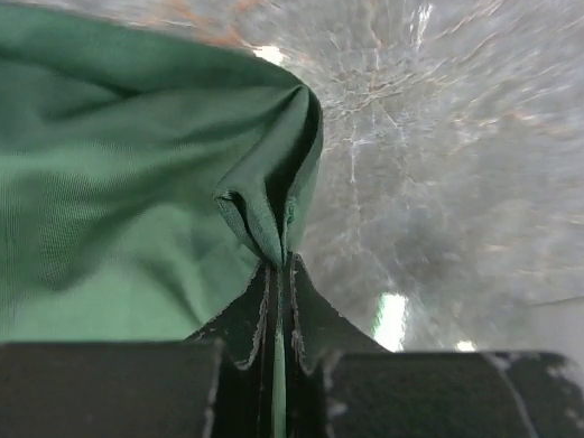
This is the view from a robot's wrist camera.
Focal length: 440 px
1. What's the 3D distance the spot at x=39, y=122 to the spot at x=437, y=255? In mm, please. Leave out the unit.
224
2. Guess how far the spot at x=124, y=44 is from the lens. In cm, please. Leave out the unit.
16.9
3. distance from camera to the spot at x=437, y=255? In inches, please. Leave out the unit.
10.7
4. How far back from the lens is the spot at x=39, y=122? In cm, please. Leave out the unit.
16.9
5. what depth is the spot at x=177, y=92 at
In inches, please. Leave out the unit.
7.2
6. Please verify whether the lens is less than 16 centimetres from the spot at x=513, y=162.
no
